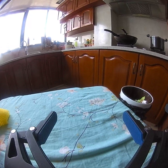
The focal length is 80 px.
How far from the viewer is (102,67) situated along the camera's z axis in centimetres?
90.8

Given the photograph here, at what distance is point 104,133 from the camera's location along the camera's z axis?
0.207 meters

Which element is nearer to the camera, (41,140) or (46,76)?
(41,140)

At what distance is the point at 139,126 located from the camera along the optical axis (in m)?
0.062

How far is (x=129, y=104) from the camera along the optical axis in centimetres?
31.7

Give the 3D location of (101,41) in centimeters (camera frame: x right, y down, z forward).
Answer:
(25.9, -68.5, 112.8)

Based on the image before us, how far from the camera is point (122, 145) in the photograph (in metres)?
0.156

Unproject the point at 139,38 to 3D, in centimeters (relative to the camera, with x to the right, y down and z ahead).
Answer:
(83.2, -72.7, 86.5)

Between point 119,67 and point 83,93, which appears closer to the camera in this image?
point 83,93

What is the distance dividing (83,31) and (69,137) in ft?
6.369

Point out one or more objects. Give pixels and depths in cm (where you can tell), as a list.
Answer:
- wok (125, 38): 74.7 cm
- steel pot (156, 42)
- teal floral tablecloth (75, 109): 32.5 cm
- white-rimmed trash bin (127, 102): 32.7 cm
- yellow foam fruit net (2, 116)

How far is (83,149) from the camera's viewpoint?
0.528 ft

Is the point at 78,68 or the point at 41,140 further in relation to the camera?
the point at 78,68

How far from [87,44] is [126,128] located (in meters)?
1.554

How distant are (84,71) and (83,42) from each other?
3.102 feet

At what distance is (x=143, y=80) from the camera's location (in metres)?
0.608

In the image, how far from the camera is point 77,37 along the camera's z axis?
1.793 meters

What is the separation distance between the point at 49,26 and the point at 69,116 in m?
2.304
